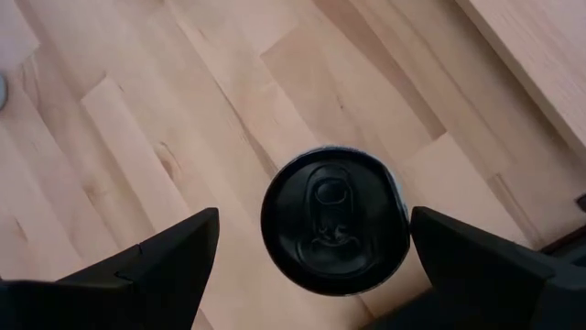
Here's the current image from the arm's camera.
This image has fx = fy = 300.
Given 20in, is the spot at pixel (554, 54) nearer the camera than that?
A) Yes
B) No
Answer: A
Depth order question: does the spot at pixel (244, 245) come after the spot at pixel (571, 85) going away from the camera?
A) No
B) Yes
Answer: B
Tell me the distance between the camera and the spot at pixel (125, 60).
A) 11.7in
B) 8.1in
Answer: A
